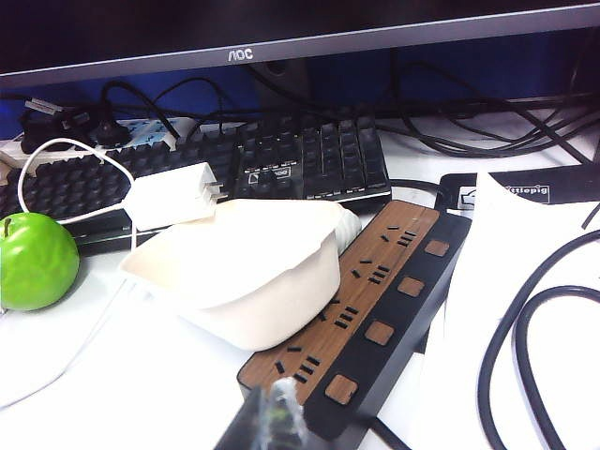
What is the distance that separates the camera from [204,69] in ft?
1.84

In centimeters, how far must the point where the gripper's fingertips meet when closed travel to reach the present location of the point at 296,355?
15.6

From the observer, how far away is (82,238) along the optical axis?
0.41 m

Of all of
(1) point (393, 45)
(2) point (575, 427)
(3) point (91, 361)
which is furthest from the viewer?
(1) point (393, 45)

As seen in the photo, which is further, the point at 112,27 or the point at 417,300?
the point at 112,27

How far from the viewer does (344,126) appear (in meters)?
0.43

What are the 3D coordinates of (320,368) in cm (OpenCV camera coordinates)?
(0.8, 8.1, 23.9)

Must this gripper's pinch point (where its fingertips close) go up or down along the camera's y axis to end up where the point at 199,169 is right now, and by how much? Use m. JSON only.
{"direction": "up", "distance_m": 0.084}

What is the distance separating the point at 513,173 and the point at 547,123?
107mm

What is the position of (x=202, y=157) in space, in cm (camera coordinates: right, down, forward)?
(-10.7, -7.0, 44.5)

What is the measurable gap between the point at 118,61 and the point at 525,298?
40.4 centimetres

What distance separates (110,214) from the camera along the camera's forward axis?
1.317 ft

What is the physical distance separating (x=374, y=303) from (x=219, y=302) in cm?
10.5

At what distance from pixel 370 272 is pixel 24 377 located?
0.875ft

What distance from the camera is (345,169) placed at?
15.40 inches

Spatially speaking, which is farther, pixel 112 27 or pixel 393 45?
pixel 112 27

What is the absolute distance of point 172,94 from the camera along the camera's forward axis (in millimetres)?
589

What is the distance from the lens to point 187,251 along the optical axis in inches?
14.21

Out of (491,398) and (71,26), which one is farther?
(71,26)

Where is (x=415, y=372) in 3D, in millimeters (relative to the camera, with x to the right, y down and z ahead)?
(69, 93, 266)

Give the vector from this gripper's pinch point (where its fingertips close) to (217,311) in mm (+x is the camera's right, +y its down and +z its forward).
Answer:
(-36, 8, 123)

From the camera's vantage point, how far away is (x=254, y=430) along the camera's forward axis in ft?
0.26

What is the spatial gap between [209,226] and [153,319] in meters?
0.09

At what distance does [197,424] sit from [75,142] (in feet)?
1.25

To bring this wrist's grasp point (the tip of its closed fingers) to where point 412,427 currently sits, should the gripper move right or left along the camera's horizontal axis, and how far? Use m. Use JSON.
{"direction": "right", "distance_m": 0.069}

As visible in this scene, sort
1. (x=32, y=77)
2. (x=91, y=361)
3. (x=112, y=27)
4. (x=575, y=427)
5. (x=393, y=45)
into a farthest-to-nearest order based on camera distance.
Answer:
(x=32, y=77), (x=112, y=27), (x=393, y=45), (x=91, y=361), (x=575, y=427)

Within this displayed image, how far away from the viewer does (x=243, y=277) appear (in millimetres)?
350
